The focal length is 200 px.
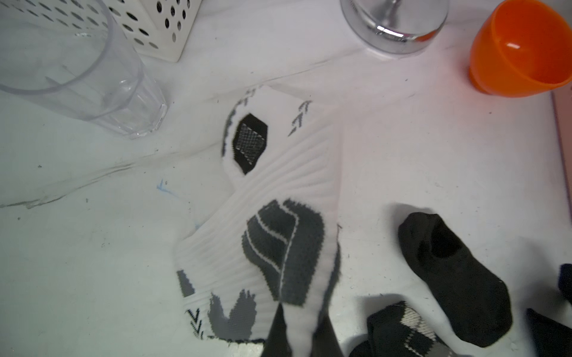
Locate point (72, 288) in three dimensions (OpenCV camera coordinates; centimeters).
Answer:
(-19.8, 9.0, 17.7)

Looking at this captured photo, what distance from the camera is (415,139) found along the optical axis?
0.245 m

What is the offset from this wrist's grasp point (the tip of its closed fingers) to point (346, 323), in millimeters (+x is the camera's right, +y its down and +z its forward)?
(50, 85, 105)

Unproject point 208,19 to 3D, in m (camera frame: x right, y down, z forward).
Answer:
(-0.104, -0.178, 0.238)

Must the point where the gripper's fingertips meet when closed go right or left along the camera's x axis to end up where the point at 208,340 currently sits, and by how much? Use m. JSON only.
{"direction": "left", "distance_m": 0.080}

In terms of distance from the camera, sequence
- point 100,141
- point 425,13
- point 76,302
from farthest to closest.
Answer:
point 425,13 > point 100,141 > point 76,302

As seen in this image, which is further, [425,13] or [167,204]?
[425,13]

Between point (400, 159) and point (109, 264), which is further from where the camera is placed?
point (400, 159)

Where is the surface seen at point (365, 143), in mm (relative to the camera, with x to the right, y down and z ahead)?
(82, -39, 236)

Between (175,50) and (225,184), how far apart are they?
14.8 cm

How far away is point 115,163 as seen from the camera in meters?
0.199

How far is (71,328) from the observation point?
0.565ft

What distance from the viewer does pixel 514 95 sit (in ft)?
0.762

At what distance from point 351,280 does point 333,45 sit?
0.260 metres

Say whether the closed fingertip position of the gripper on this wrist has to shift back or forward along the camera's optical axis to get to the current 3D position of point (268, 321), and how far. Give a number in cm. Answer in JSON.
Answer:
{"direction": "back", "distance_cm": 2.7}

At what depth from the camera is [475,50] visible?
24.4 centimetres

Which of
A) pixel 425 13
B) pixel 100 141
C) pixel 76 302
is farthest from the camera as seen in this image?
pixel 425 13

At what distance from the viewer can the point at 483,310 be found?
0.209 meters

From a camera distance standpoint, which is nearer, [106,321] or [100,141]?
[106,321]

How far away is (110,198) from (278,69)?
0.710 ft

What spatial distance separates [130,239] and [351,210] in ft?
0.724

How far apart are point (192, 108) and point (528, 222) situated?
0.415 metres

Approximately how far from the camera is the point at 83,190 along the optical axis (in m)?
0.191

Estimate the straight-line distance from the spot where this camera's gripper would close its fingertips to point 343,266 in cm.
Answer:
12.9

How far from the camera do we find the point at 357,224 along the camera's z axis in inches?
8.60

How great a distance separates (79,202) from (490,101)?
487mm

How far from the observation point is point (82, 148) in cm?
19.7
